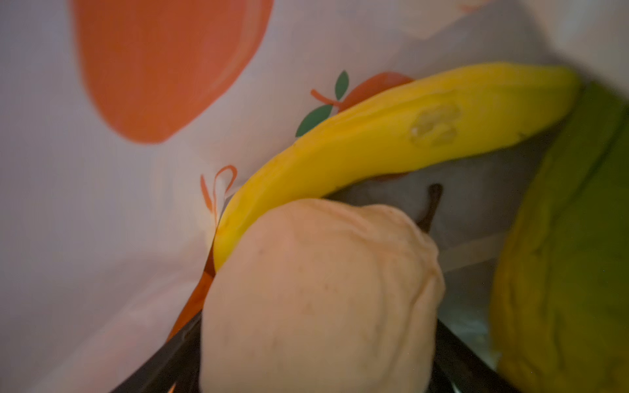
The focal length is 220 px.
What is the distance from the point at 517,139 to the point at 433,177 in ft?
0.092

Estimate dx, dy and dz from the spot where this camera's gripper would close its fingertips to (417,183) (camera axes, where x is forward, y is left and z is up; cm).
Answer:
(0.1, -4.7, 5.4)

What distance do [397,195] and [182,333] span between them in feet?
0.317

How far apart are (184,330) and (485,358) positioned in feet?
0.382

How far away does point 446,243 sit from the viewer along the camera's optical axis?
0.303 feet

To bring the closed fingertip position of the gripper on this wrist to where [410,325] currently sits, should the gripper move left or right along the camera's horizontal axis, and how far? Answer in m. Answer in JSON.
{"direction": "right", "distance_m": 0.030}

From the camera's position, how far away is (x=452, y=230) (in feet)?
0.300

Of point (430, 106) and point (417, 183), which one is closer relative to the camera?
point (430, 106)

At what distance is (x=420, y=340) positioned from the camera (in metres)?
0.064

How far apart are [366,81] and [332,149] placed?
0.041 meters

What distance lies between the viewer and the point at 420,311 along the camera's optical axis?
0.066 m

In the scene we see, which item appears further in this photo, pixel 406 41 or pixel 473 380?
pixel 406 41

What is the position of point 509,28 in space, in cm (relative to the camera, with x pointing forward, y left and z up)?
(8.0, -7.3, 5.5)

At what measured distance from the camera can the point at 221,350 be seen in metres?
0.066

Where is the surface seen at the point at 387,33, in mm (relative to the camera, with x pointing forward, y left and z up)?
(97, -34, 65)

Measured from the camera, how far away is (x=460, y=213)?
90 millimetres

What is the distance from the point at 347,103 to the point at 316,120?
17mm

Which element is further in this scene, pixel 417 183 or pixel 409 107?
pixel 417 183

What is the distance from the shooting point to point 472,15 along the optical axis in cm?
8.5

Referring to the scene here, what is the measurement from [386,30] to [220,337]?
12.8 centimetres

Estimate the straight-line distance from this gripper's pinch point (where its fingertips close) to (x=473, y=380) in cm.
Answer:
5.7

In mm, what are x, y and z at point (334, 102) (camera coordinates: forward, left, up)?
(109, -12, 41)

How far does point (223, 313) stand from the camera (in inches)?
2.75

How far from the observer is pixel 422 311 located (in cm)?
6.6
